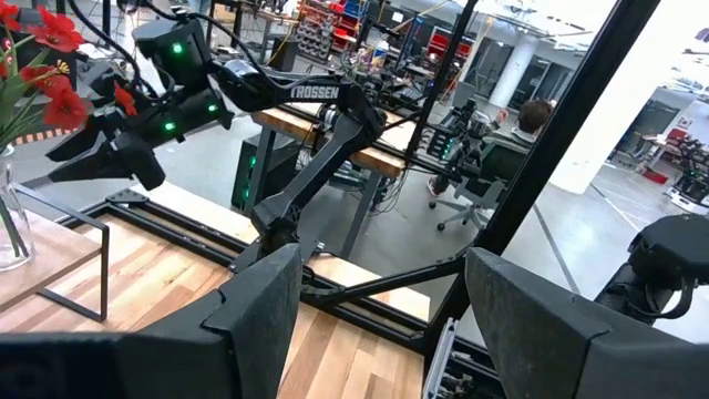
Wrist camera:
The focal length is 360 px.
How far away does pixel x=38, y=41 sit from the point where this was shot in inches? Answer: 13.5 inches
How far away does pixel x=341, y=239 sit from the point where this was shot in inches? Answer: 95.0 inches
How far away does pixel x=61, y=308 sit from the point where this was shot in inches? Answer: 21.6 inches
How far away does pixel x=633, y=21 sit from the point where this was shot in inches? Answer: 17.0 inches
How far away does pixel x=526, y=198 sit from the point where this was shot in inches? Answer: 21.1 inches
How far away does pixel x=193, y=222 sit from the point where this was shot in inches? Answer: 31.2 inches
What's the range from the camera to pixel x=596, y=270 in inches? Answer: 127.9 inches
